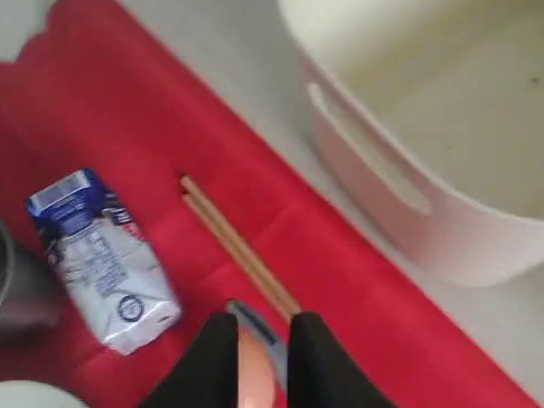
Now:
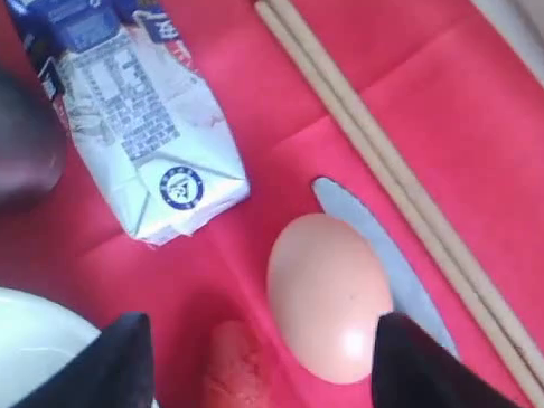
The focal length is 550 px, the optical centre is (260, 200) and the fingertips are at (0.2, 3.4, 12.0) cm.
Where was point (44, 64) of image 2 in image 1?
[50, 244]
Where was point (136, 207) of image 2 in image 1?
[103, 323]
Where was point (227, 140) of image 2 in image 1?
[160, 277]
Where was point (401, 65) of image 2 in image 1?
[272, 223]
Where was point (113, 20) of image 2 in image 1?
[90, 216]
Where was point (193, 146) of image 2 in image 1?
[138, 283]
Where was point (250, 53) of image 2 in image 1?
[180, 225]
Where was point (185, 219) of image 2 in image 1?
[134, 328]
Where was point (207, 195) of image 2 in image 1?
[146, 311]
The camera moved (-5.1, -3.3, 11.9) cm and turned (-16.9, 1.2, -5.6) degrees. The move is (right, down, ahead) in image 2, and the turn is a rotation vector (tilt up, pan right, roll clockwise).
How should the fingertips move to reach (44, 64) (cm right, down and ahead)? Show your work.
Match in image 1: (50, 244)
Lens distortion: small
With the camera's turn undone = (50, 244) rotated by (16.9, -1.2, 5.6) degrees = (36, 57)
Shift in x = 36 - 44 = -8 px, too small to triangulate
Depth by eye ≈ 18.8 cm
Right of the camera = (x - centre x) × depth / focal length = (44 - 260) × 18.8 / 550 = -7.4 cm
Down from the camera = (y - centre y) × depth / focal length = (64 - 200) × 18.8 / 550 = -4.6 cm
Offset = (right, down, depth) - fingertips = (-7.4, -4.6, 18.8) - (0.2, 3.4, 12.0) = (-7.6, -8.0, 6.8) cm
Would the fingertips close on that exact spot? no
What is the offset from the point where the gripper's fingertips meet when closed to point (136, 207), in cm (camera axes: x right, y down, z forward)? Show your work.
Match in image 1: (103, 323)
Lens distortion: small
With the camera's turn undone = (103, 323) rotated by (16.9, -1.2, 5.6) degrees = (90, 143)
Shift in y = 143 - 207 = -64 px
Pixels from centre = 143 - 200 = -57 px
Depth = (focal length × move down - pixels from centre × move ahead) / shift = (550 × (-3.3) - (-57) × 11.9) / (-64) = (-1815 - (-678.3)) / (-64) = -1136.7 / (-64) = 17.8 cm
Right of the camera = (x - centre x) × depth / focal length = (136 - 260) × 17.8 / 550 = -4.0 cm
Down from the camera = (y - centre y) × depth / focal length = (207 - 200) × 17.8 / 550 = 0.2 cm
Offset = (right, down, depth) - fingertips = (-4.0, 0.2, 17.8) - (0.2, 3.4, 12.0) = (-4.2, -3.2, 5.8) cm
Would the fingertips close on that exact spot? no
